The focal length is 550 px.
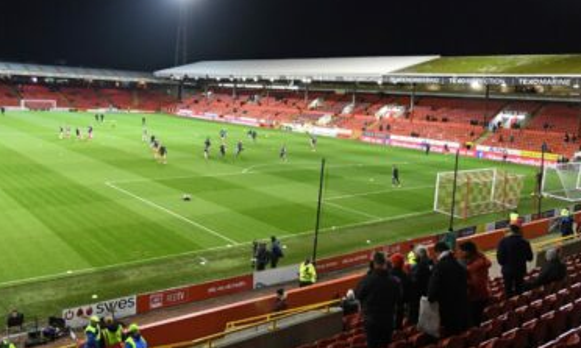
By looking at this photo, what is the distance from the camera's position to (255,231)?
23.3 metres

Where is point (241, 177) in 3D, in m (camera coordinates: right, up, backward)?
(-3.17, -0.18, -34.69)

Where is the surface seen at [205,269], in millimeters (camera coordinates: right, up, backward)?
(-2919, -3216, -18642)

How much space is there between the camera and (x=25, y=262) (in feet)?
56.5

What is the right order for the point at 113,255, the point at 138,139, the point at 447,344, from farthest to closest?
the point at 138,139 > the point at 113,255 > the point at 447,344

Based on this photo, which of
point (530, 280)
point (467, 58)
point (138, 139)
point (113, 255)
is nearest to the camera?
point (530, 280)

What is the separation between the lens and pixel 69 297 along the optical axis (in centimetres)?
1516

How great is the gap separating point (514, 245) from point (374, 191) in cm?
2275

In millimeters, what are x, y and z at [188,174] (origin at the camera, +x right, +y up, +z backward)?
(-6506, 2, -34211)

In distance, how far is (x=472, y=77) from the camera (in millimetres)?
54335

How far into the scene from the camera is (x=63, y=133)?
4835cm

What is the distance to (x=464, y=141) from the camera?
5556cm

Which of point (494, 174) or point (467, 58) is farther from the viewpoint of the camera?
point (467, 58)

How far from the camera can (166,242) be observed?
67.8 feet

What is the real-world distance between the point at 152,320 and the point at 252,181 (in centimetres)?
1940

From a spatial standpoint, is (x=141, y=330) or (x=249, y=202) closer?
(x=141, y=330)

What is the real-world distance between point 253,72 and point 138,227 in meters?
57.8

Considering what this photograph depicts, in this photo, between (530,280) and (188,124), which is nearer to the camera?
(530,280)

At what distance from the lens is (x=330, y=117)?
69839mm

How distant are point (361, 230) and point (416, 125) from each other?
38.6m

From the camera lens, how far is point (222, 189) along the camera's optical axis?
30.7m

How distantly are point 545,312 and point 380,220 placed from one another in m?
16.9

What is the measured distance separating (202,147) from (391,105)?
30784mm
